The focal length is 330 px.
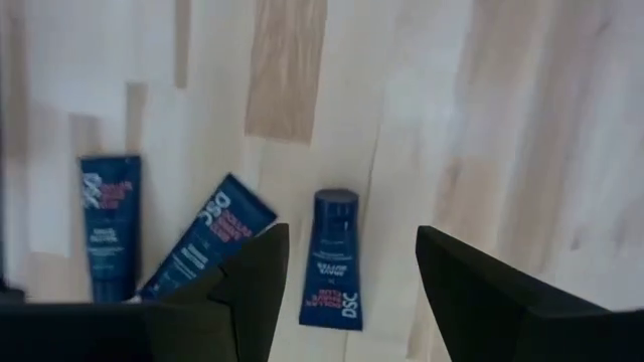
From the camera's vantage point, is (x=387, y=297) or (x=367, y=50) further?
(x=387, y=297)

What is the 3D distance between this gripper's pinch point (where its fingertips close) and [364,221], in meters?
0.119

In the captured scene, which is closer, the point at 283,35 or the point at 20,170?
the point at 283,35

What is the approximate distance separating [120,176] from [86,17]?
4.44 inches

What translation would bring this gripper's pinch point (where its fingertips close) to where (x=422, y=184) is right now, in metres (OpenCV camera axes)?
(0.056, -0.017, 0.110)

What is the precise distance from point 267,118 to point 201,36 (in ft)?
0.229

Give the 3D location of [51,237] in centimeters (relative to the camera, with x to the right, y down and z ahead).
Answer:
(-21.1, 4.3, 25.3)

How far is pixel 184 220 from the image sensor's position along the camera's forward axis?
9.42 inches

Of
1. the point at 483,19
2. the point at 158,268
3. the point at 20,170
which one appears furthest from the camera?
the point at 20,170

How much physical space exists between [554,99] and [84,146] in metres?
0.324

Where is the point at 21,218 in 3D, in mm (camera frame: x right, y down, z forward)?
(-235, 28, 254)

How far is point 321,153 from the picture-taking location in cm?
22.2

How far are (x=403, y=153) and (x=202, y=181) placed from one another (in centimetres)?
14.1

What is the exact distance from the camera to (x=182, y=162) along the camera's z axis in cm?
23.3

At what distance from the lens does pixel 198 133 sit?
0.751ft

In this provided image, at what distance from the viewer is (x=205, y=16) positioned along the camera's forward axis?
21.7cm

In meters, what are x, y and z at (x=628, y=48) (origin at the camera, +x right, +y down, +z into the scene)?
(0.182, -0.080, 0.194)

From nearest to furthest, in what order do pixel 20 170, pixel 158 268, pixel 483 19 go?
pixel 483 19 → pixel 158 268 → pixel 20 170

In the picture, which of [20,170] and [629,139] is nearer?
[629,139]

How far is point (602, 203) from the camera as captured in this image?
20.9cm

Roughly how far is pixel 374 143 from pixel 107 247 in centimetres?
19.5

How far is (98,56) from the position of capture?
22.9cm

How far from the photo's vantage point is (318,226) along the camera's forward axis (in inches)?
8.37

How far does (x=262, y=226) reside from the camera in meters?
0.229

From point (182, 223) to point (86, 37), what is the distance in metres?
0.147

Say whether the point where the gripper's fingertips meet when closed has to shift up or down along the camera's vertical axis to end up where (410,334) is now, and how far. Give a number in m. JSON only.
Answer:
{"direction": "down", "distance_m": 0.091}

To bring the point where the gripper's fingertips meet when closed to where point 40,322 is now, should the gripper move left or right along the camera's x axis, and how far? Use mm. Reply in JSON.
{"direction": "left", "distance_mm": 41}
